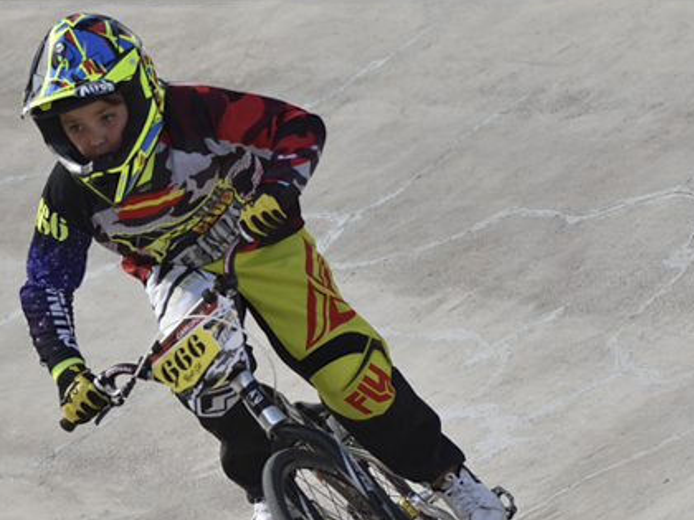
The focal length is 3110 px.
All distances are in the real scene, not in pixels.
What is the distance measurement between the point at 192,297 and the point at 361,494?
2.33ft

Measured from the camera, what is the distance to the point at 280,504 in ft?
26.6

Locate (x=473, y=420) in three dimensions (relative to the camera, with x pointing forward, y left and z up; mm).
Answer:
(13099, -529, -672)

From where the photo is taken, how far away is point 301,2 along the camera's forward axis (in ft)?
63.2

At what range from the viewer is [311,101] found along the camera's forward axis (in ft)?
58.3

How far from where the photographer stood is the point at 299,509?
8.27 meters

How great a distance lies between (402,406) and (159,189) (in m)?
1.02

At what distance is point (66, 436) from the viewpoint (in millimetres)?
14587

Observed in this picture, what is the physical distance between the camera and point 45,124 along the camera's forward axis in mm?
8574

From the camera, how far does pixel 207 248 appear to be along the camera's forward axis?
906 centimetres

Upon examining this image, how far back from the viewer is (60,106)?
846cm

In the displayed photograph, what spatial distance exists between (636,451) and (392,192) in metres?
4.87

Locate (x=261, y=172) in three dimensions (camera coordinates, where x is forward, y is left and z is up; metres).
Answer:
(9.09, 0.25, 0.26)

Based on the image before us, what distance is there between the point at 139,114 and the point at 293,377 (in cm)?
799

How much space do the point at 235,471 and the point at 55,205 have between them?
0.96 m

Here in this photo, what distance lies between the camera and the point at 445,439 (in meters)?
9.43

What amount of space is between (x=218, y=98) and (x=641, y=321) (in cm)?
463

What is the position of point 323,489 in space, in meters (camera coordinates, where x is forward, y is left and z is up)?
(8.53, 0.07, -0.63)
